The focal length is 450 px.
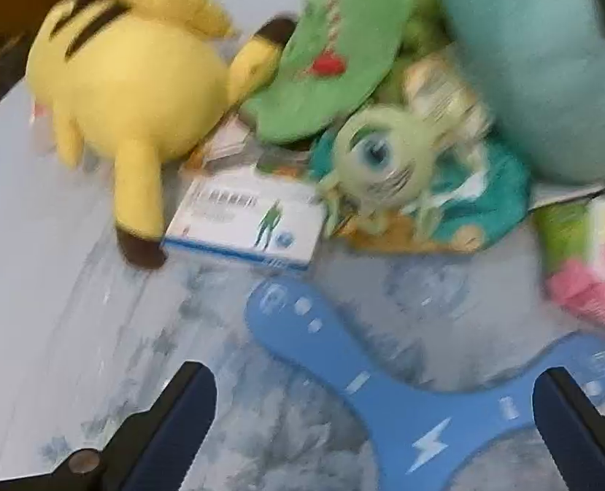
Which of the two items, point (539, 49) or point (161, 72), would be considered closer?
point (539, 49)

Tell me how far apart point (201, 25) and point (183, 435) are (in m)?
0.359

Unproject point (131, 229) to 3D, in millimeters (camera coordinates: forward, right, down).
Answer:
(314, -127, -12)

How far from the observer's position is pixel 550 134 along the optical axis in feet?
0.738

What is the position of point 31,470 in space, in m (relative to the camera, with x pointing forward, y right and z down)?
(0.259, -0.209, 0.163)

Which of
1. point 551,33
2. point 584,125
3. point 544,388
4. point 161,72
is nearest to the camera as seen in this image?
point 544,388

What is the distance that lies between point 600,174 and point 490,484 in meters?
0.219

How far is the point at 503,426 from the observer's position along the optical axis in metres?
0.229

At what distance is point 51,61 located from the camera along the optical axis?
327 mm

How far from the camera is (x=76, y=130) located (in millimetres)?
346

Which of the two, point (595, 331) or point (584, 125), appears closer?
point (584, 125)

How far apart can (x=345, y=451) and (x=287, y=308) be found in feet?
0.324

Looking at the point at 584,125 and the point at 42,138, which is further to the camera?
the point at 42,138

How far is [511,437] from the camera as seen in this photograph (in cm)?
23.4

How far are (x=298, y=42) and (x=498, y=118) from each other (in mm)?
167

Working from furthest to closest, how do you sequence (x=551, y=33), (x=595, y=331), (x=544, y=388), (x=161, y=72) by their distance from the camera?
(x=161, y=72) → (x=595, y=331) → (x=551, y=33) → (x=544, y=388)

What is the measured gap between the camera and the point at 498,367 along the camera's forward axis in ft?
0.846

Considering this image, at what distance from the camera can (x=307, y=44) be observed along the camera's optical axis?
12.26 inches

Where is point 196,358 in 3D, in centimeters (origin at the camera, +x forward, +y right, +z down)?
(29.1, -7.3, 7.5)

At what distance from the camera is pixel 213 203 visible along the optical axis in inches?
13.42

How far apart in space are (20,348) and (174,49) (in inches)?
10.59

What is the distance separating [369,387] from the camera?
260 millimetres

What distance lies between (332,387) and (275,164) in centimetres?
18.0
